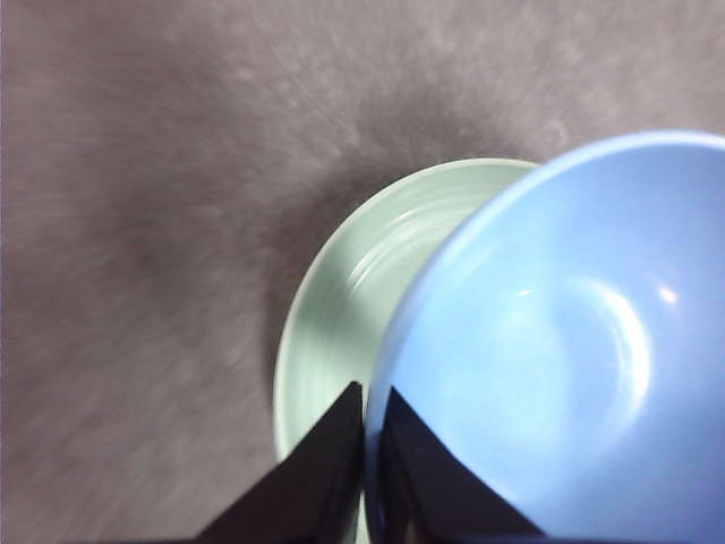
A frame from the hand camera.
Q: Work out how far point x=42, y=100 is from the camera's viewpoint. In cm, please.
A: About 21.7 cm.
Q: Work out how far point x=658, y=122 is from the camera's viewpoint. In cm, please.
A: About 29.0 cm.
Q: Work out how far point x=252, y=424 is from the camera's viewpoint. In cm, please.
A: About 21.4 cm.
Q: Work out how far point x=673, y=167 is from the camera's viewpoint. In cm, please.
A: About 11.7 cm.
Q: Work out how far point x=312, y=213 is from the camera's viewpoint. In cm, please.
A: About 23.5 cm.
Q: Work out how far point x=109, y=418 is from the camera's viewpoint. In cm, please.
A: About 20.2 cm.
